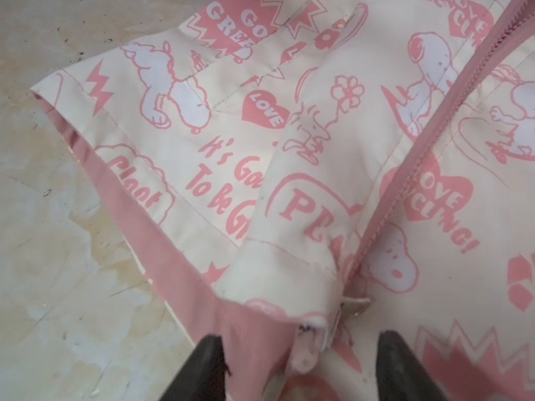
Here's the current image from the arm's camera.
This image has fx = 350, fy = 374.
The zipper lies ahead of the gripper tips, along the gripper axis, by 153 millimeters.
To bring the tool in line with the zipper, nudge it right.
